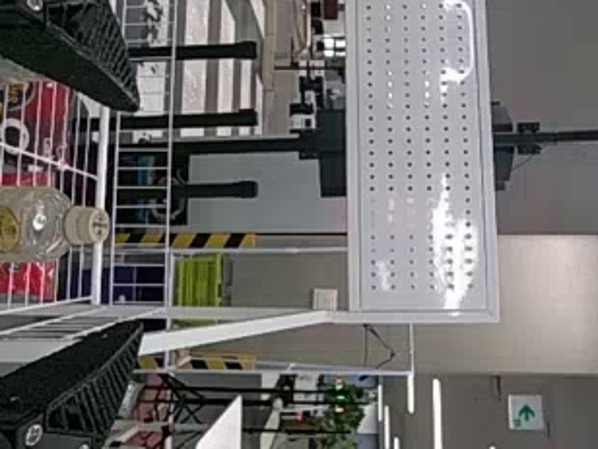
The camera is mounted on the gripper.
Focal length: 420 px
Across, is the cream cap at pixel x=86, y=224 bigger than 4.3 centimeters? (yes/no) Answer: No.
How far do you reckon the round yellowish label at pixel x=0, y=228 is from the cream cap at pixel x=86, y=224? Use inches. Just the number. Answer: 2.3
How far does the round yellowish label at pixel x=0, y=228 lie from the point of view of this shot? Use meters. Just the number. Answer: 0.313
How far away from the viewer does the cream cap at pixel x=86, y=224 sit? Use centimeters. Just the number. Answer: 33.5
